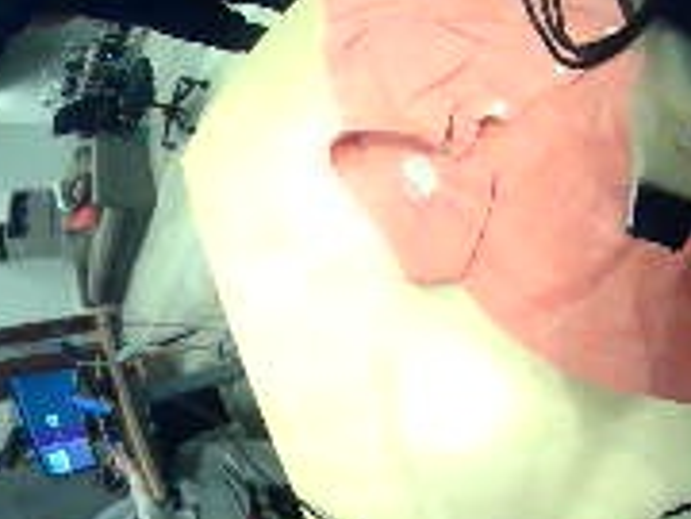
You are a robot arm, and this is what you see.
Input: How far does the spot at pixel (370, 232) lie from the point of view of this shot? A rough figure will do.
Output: 29 cm
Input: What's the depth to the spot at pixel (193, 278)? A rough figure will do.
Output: 203 cm
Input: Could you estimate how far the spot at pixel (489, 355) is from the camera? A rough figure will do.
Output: 22 cm
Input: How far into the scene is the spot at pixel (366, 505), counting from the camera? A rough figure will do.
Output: 26 cm
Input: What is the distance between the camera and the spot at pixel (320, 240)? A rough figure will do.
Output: 33 cm
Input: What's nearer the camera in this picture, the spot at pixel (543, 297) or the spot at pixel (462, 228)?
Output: the spot at pixel (543, 297)
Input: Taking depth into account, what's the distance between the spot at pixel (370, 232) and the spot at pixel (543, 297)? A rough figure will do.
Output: 17 cm
